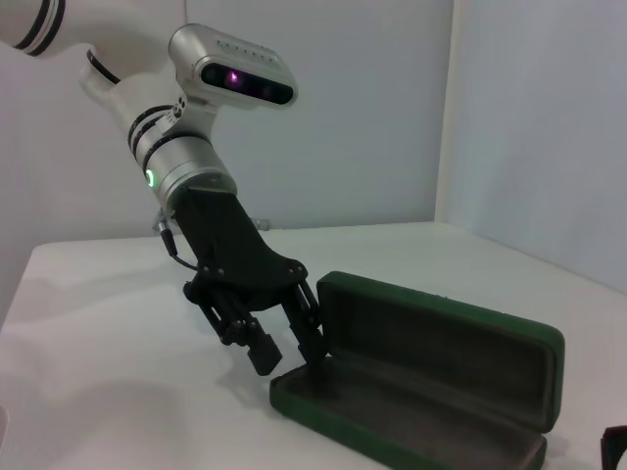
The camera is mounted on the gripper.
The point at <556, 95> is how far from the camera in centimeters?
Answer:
72.9 cm
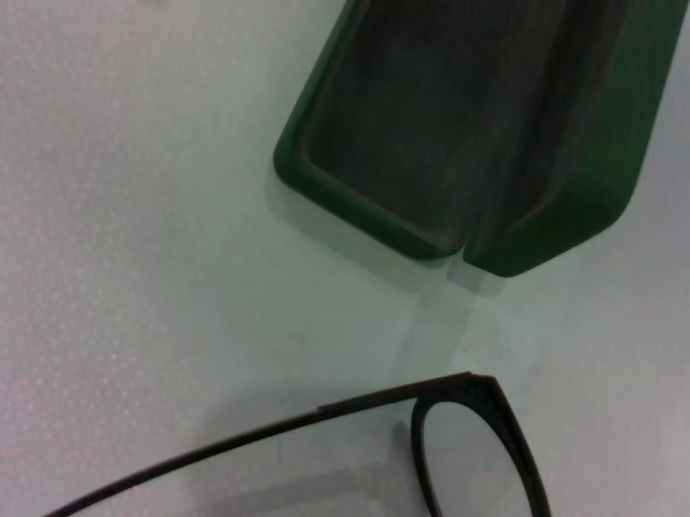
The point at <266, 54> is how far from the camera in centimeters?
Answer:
18.4 cm
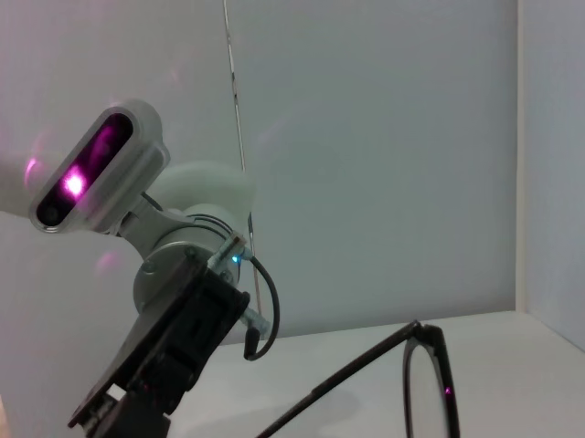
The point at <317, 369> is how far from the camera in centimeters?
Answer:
72.6 cm
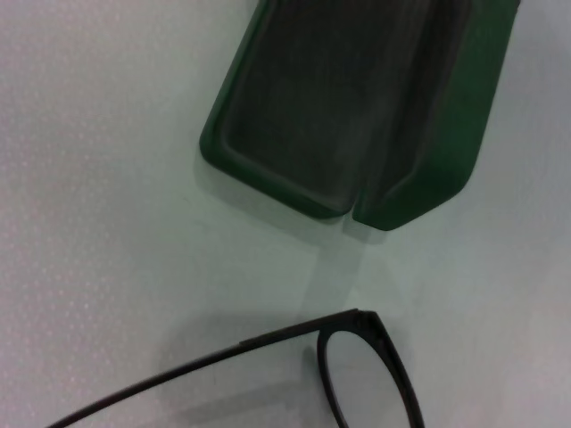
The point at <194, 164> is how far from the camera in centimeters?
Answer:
18.8 cm
